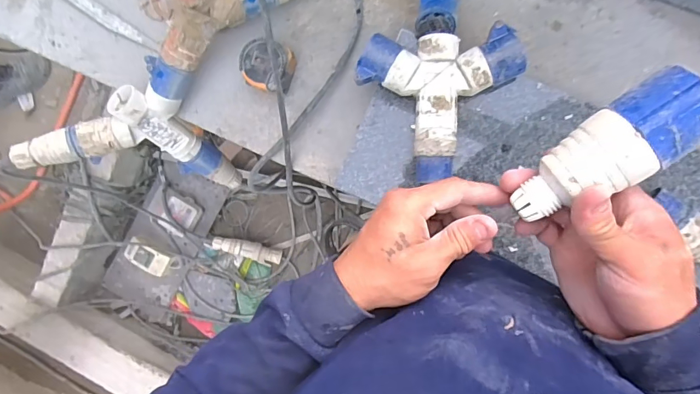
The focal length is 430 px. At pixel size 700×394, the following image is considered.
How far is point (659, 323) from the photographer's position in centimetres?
25.8

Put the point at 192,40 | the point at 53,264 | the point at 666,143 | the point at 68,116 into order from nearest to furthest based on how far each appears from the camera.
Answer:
the point at 666,143 < the point at 192,40 < the point at 53,264 < the point at 68,116

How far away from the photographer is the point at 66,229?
1.181 meters

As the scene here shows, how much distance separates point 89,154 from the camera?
0.583m

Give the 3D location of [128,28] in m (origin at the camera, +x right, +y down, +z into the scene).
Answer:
(-0.332, -0.253, 0.629)

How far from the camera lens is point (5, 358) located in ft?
4.667

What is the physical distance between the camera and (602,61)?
563mm

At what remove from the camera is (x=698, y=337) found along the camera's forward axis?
0.258 m

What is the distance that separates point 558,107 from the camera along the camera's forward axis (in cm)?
52.5

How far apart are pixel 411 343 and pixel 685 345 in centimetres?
15.4

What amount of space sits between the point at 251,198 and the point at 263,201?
40mm

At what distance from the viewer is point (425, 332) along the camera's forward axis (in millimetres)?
285

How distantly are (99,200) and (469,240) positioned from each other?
117.3cm

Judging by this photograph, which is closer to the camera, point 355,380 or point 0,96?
point 355,380

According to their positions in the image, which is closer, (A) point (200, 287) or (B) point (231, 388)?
(B) point (231, 388)

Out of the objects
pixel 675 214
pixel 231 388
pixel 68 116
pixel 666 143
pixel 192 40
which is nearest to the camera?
pixel 666 143

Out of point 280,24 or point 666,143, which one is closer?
point 666,143

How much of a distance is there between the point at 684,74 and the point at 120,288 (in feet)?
4.771

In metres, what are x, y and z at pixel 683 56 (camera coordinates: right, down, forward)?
(0.410, -0.173, 0.545)

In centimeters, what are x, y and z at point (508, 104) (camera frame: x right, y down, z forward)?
(19.3, -11.4, 53.7)

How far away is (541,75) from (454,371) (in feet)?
1.440

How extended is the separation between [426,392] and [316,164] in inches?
16.48

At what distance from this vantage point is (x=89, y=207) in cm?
117.5
